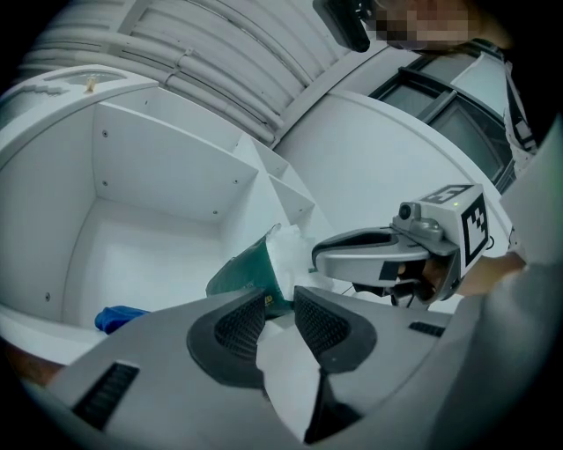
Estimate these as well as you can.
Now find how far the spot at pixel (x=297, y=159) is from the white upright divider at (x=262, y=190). Approximately 980 millimetres.
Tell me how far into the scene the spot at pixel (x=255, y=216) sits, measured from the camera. Estimated at 288 millimetres.
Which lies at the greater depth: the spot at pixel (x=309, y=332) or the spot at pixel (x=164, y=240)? The spot at pixel (x=164, y=240) is further away.
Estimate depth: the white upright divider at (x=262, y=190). I'd estimate 290 millimetres.
